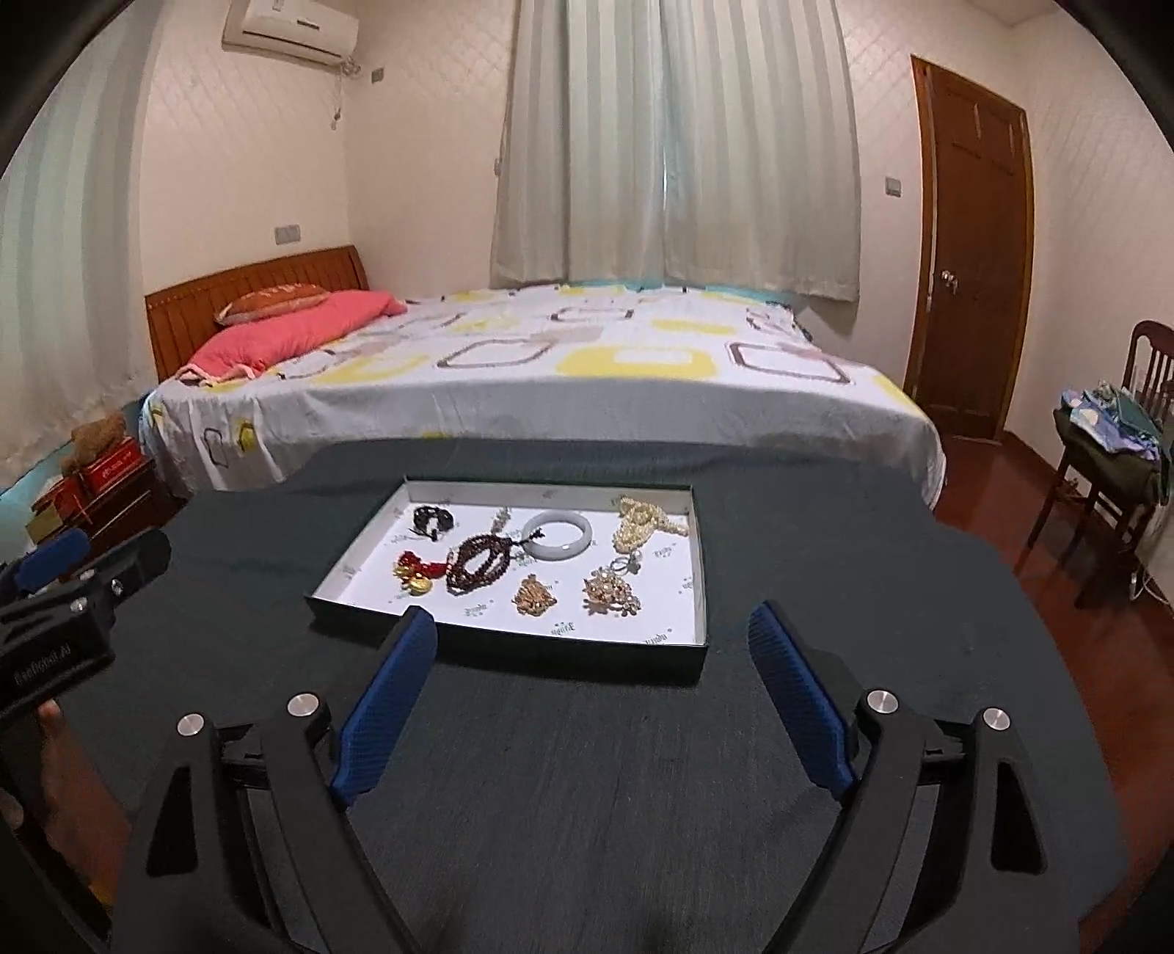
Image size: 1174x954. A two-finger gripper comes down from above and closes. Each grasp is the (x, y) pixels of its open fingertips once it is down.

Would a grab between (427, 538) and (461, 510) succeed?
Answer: Yes

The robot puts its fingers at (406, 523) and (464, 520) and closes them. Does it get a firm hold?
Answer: Yes

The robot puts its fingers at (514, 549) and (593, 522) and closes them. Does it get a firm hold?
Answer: No

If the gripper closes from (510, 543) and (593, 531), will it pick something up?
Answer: No

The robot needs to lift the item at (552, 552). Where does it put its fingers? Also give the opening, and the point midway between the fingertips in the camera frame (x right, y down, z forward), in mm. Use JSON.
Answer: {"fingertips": [[519, 525], [579, 561]], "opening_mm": 85, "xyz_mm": [-44, 48, 431]}

